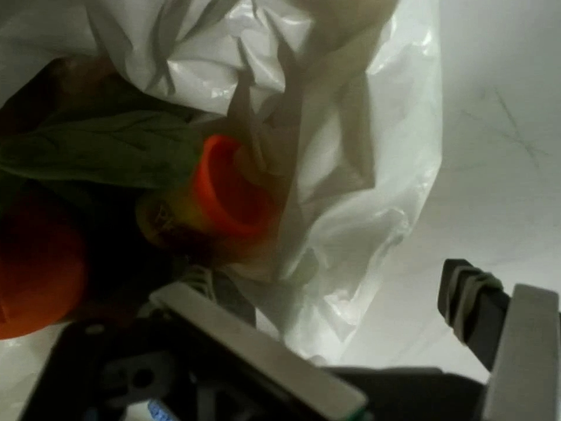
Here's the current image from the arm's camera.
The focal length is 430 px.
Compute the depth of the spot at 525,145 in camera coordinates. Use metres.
0.178 metres

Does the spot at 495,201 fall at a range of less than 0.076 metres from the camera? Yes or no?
No

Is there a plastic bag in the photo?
Yes, there is a plastic bag in the photo.

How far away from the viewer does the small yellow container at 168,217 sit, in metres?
0.196 metres

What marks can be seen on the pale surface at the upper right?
Thin, dark crossing scratches

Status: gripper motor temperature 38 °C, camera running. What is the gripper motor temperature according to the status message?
The gripper motor temperature is 38 °C.

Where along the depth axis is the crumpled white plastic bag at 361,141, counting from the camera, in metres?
0.155 metres

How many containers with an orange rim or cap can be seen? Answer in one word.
One

